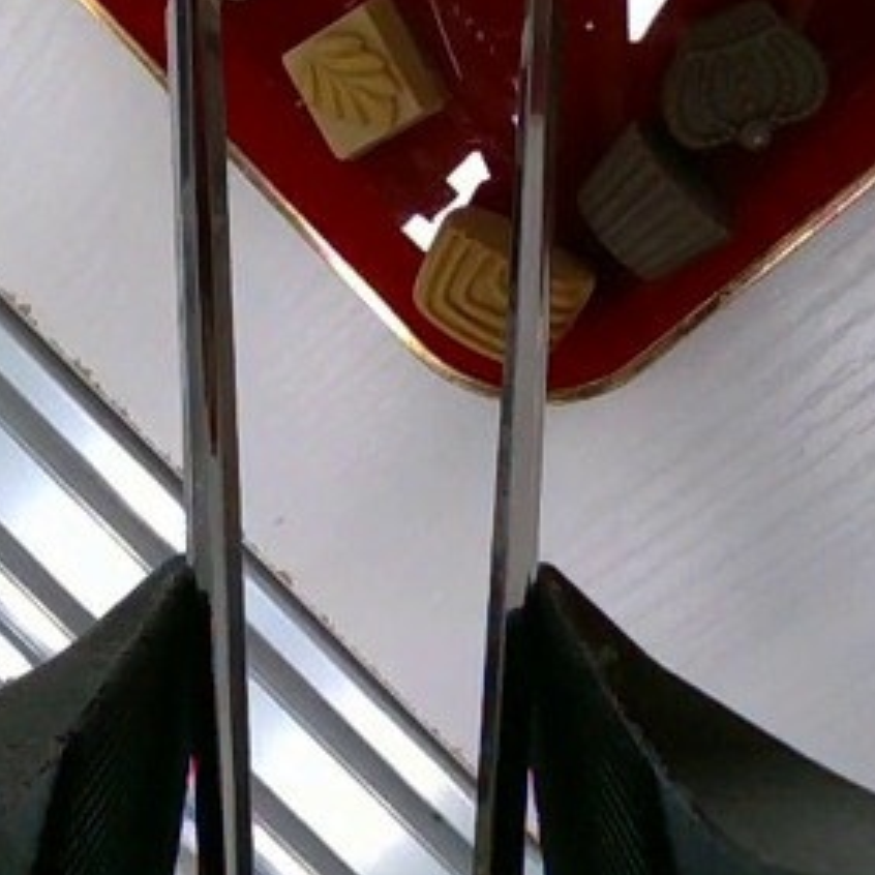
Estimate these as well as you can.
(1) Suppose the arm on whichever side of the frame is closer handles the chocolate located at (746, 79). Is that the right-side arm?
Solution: yes
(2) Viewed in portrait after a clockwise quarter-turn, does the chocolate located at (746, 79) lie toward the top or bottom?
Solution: bottom
